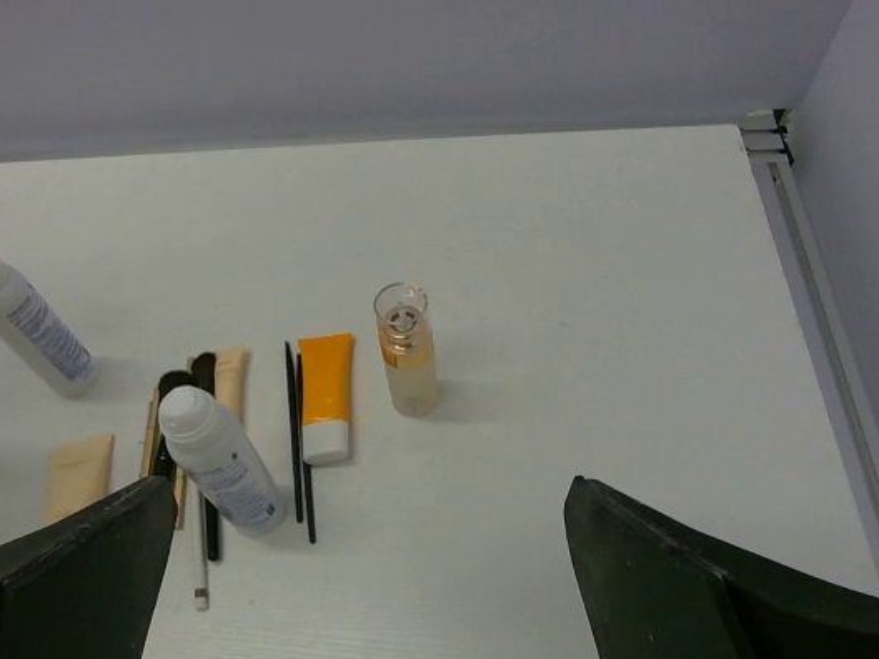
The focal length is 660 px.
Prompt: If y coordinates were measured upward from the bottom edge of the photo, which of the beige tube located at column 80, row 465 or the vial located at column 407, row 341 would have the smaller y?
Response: the beige tube

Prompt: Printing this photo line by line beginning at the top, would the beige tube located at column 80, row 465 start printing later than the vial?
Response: yes

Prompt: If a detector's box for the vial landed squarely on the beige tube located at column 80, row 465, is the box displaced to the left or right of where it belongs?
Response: left

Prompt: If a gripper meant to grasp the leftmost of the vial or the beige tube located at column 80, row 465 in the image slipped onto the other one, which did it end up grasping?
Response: the vial

